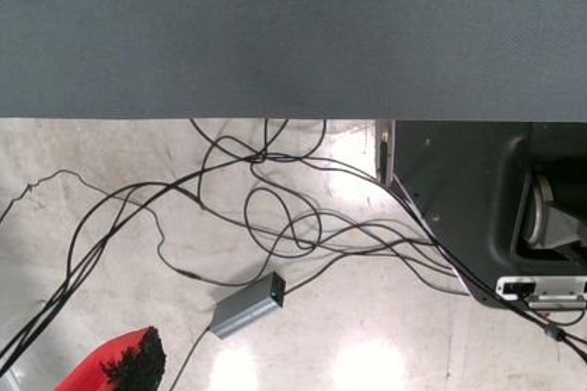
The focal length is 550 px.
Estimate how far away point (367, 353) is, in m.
1.616
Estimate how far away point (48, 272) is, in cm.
143.7
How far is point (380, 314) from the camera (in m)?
1.520
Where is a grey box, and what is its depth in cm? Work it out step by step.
Location: (247, 303)
Edge pixels: (209, 326), (285, 284)
Size in the image = √((285 - 209)² + (326 - 284)²) = 87 px
Actual size ≈ 22.5 cm
Depth = focal length · actual size / size in the image = 550 · 22.5 / 87 = 142.2 cm
